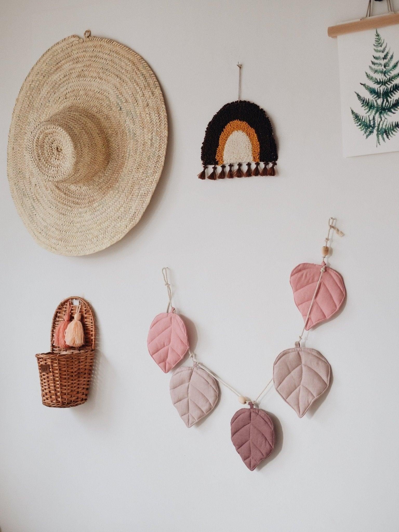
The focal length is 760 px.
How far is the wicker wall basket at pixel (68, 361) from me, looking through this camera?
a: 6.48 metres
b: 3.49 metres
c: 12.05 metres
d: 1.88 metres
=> d
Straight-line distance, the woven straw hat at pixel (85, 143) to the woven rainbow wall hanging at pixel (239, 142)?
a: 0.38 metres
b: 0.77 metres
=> a
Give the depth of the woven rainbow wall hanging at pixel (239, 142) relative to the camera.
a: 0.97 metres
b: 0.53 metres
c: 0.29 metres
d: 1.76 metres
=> d
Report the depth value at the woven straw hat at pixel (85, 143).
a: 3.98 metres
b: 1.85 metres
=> b
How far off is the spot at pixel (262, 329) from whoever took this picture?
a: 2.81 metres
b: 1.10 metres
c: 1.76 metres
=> c
